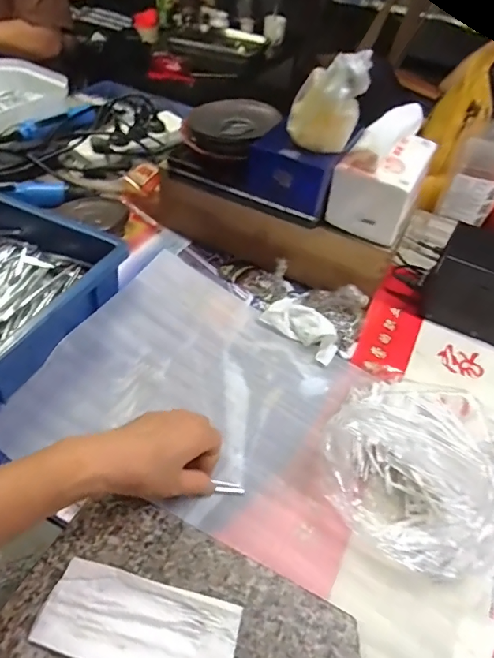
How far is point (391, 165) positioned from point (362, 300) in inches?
6.31

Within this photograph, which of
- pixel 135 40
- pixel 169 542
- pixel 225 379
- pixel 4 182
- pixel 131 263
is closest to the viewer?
pixel 169 542

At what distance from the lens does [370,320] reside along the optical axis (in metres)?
0.607

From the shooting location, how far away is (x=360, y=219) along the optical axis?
537 millimetres

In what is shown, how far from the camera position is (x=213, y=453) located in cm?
41.5

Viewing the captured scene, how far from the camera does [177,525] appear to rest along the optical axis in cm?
36.5

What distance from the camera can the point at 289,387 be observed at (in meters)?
0.512

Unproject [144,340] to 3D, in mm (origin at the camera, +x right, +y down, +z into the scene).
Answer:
(-122, 13, 531)

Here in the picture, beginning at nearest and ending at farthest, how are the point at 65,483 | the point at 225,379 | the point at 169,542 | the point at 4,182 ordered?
1. the point at 65,483
2. the point at 169,542
3. the point at 225,379
4. the point at 4,182

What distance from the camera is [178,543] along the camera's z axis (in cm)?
35.4

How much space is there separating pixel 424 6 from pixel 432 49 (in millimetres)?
176

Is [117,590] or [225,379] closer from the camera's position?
[117,590]

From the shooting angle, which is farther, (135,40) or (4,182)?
(135,40)

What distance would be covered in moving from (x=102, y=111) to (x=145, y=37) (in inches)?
43.76

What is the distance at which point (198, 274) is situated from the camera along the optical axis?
607 mm

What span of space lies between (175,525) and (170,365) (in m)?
0.195

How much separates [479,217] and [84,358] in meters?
0.692

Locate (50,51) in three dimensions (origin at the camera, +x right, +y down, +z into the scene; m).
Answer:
(-0.513, -0.723, 1.167)

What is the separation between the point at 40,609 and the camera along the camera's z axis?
1.025 ft

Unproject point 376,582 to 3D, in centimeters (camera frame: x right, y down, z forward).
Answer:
(10.8, 21.3, 38.0)

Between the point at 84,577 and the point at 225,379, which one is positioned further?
the point at 225,379

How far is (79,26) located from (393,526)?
2.250 metres

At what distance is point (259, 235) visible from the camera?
62.2 centimetres
